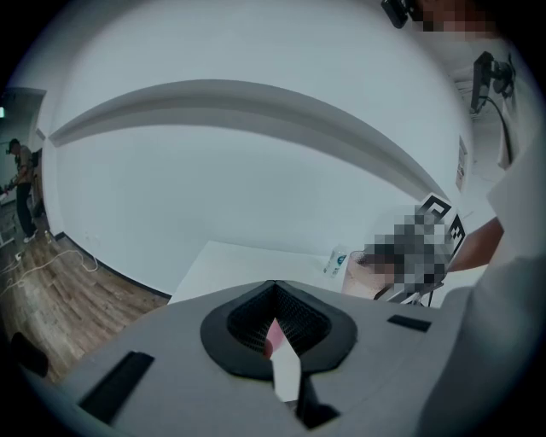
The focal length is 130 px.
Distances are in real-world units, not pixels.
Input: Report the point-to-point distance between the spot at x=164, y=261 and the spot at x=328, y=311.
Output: 1041 mm
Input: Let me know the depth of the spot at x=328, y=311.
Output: 56 mm
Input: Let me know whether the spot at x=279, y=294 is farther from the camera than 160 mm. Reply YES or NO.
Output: NO
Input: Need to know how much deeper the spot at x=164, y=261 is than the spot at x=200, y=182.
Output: 116 mm
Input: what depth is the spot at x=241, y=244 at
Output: 702 mm
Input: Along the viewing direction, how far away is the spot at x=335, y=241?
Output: 761 mm
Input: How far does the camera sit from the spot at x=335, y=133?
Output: 569 mm
